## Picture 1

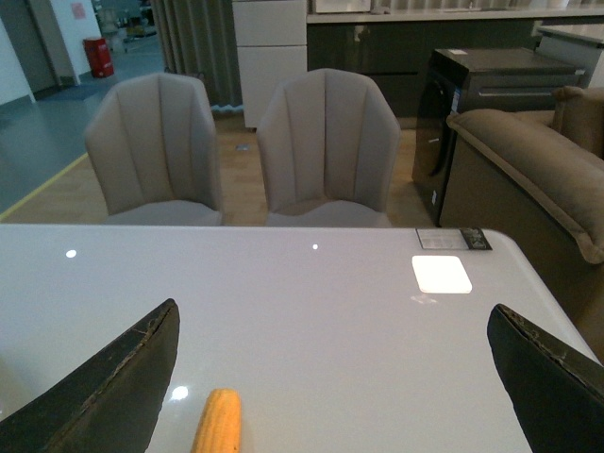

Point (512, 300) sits 61.2 cm from the camera.
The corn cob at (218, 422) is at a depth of 37.3 cm.
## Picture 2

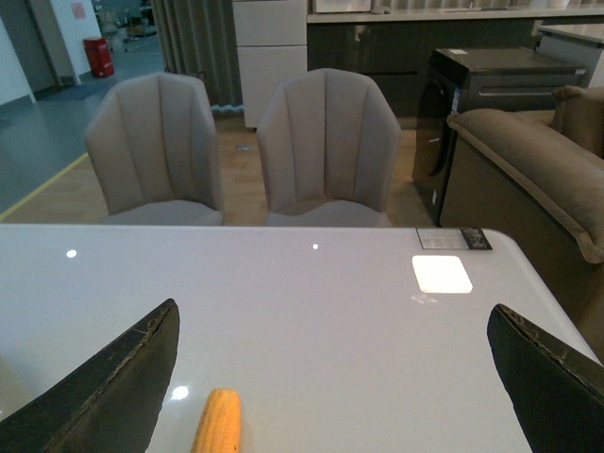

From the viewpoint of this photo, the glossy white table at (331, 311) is 59.3 cm away.
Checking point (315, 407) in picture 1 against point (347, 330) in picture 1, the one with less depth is point (315, 407) in picture 1.
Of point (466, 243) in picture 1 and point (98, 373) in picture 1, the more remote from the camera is point (466, 243) in picture 1.
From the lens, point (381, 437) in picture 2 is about 42.1 cm away.
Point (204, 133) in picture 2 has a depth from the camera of 110.8 cm.
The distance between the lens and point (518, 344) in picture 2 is 8.7 cm.
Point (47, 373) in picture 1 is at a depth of 49.4 cm.
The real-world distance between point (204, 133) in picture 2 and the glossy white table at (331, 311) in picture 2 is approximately 74.2 cm.
